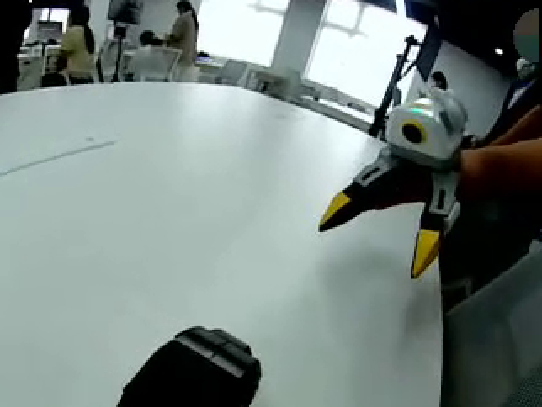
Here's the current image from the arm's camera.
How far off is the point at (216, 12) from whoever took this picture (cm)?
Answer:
Roughly 561 cm.
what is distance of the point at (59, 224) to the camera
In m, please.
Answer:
That's 0.32 m.
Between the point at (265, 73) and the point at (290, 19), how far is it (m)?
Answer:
My estimate is 1.61 m.
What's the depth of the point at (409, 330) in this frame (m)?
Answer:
It's roughly 0.34 m from the lens.
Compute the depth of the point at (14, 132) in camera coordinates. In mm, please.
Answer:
Approximately 536 mm.
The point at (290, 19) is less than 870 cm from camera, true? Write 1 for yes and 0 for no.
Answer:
1
